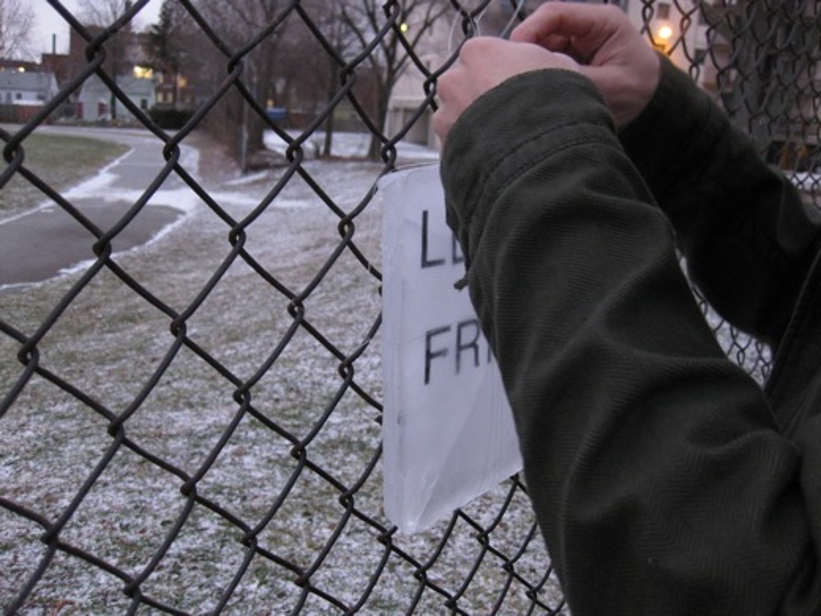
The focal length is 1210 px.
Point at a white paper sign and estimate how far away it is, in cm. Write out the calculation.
Location: (433, 367)
Opposite edges: (414, 168), (449, 512)
Apparent span = √((449 - 414)² + (512 - 168)²) = 346 px
Real span ≈ 27.7 cm
Distance = focal length × real span / apparent span = 1210 × 27.7 / 346 = 96.9 cm
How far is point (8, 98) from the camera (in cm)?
80.2
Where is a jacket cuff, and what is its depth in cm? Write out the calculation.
Location: (515, 139)
Opposite edges: (446, 199), (586, 78)
Apparent span = √((586 - 446)² + (199 - 78)²) = 185 px
Real span ≈ 11.5 cm
Distance = focal length × real span / apparent span = 1210 × 11.5 / 185 = 75.2 cm
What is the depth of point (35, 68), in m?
0.812
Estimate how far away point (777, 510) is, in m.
0.673
